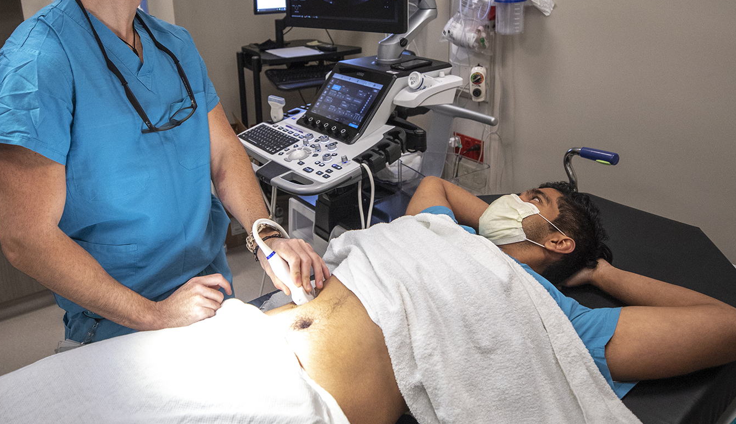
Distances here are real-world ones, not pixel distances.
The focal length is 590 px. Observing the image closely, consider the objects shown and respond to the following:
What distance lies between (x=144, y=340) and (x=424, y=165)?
4.73 feet

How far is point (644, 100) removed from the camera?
7.20 feet

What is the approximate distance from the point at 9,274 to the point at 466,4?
7.60ft

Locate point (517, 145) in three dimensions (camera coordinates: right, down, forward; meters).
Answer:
(0.67, -0.30, 2.73)

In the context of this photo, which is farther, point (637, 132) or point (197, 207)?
point (637, 132)

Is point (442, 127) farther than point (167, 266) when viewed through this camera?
Yes

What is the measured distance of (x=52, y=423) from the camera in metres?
0.85

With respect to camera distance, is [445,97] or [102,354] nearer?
[102,354]

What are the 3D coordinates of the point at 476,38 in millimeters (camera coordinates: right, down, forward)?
(478, -766, 2654)

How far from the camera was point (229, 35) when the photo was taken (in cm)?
360

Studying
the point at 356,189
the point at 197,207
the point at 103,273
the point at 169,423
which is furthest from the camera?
the point at 356,189

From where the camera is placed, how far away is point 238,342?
40.1 inches

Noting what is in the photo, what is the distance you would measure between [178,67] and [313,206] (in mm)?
853

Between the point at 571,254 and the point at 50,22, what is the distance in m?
1.23

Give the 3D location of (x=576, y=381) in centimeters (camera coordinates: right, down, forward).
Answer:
(40, 33, 117)

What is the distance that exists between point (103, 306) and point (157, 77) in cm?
50

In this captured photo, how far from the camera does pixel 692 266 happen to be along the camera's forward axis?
1.61 metres

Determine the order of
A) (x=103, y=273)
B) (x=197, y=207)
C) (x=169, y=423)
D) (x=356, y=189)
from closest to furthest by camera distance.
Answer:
(x=169, y=423) < (x=103, y=273) < (x=197, y=207) < (x=356, y=189)

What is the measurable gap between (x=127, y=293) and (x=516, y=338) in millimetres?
751

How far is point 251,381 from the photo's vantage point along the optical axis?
943 millimetres

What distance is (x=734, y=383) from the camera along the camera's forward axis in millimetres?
1321

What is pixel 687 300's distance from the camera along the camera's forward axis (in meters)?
1.31

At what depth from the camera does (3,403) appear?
0.87 m
